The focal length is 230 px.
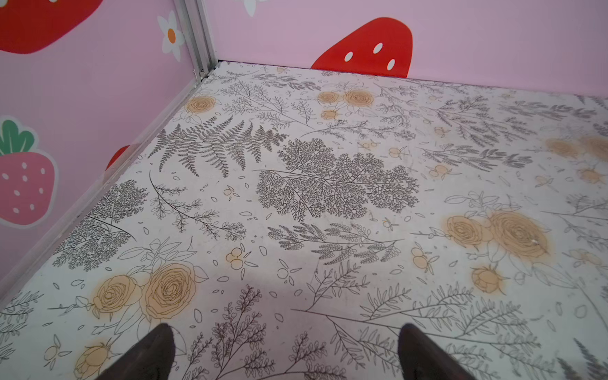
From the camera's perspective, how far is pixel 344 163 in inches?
9.47

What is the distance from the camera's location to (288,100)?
316 millimetres

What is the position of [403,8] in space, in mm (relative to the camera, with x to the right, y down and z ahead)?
(132, -227, 329)

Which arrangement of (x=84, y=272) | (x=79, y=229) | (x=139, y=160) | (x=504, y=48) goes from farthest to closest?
(x=504, y=48)
(x=139, y=160)
(x=79, y=229)
(x=84, y=272)

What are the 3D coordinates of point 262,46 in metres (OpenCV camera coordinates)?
(-0.072, -0.225, 0.393)

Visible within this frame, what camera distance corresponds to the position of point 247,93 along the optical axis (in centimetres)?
32.9

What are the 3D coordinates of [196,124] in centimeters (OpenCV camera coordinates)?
(-13.4, -7.5, 28.2)

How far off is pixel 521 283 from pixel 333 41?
1.170ft

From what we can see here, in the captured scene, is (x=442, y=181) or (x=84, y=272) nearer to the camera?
(x=84, y=272)

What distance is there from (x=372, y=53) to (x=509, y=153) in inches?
8.84

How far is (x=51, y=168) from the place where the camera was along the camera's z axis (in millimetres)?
245

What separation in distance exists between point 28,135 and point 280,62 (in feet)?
1.11

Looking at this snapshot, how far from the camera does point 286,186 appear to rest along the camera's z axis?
222mm

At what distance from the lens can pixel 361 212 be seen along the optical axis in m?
0.21

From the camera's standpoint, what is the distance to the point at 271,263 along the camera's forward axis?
0.582 feet

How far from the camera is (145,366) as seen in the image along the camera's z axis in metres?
0.07

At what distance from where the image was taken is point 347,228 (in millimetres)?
197

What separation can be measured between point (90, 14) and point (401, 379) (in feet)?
1.51

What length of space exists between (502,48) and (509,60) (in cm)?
1.9

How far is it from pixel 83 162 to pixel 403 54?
45.0 centimetres

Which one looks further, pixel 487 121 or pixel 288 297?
pixel 487 121

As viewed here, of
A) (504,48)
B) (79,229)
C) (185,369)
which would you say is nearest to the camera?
(185,369)

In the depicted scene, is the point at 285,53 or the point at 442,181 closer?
the point at 442,181
